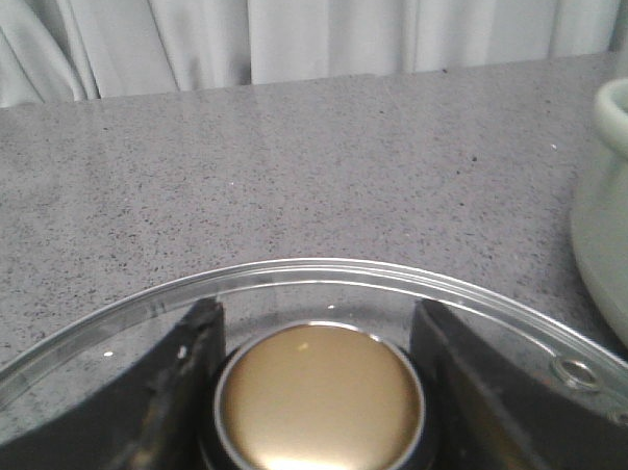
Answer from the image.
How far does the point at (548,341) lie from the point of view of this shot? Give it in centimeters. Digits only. 18
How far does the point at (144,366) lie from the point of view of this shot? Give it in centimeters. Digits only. 8
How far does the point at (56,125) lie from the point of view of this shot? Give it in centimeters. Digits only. 47
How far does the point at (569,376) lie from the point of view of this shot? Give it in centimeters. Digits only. 17
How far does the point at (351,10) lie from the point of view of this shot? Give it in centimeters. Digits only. 52
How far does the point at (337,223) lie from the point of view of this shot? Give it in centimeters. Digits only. 33
